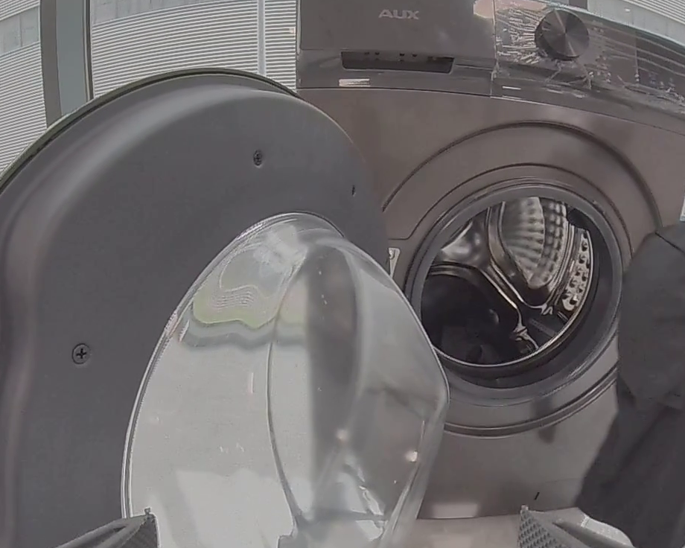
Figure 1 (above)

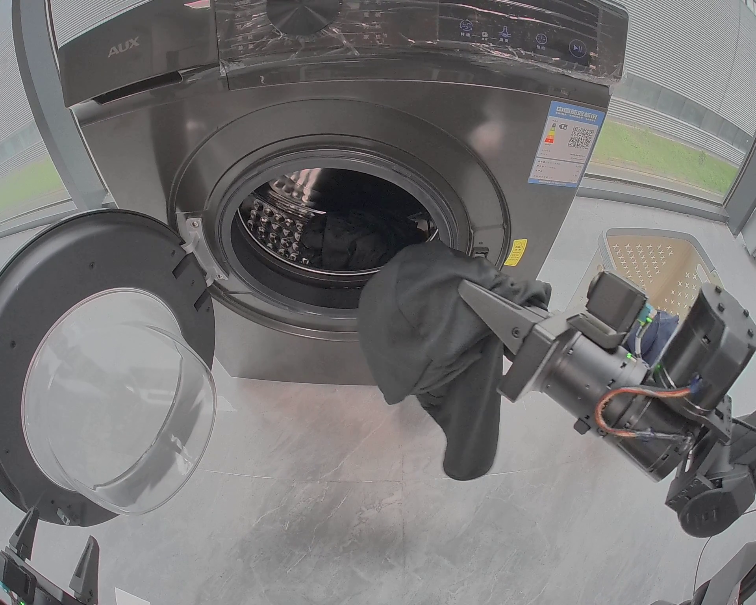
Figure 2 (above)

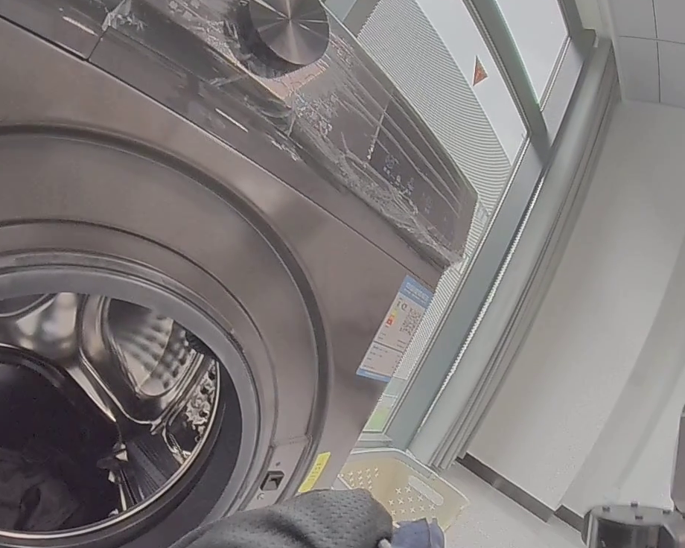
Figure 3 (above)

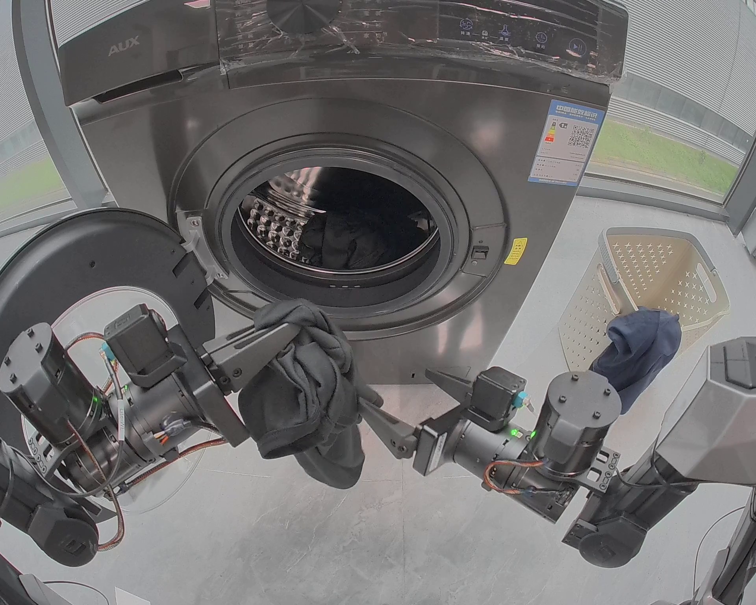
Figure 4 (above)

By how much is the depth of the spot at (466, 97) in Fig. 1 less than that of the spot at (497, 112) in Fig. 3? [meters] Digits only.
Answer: 1.419
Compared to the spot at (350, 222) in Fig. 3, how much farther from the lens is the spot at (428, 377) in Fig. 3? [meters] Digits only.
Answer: 1.695
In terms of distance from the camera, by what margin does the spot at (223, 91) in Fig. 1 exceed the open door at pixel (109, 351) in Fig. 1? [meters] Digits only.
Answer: 0.049
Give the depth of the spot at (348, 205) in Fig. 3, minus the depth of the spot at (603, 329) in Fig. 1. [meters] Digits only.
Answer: -0.204
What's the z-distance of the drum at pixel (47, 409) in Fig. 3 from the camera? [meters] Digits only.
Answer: 0.428
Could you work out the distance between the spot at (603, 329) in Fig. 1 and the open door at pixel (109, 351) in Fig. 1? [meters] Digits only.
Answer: 0.599
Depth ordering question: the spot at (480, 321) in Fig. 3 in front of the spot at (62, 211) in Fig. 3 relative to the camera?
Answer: nope
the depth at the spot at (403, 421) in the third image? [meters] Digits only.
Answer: 2.023
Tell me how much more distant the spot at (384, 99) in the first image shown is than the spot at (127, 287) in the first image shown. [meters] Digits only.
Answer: 0.274
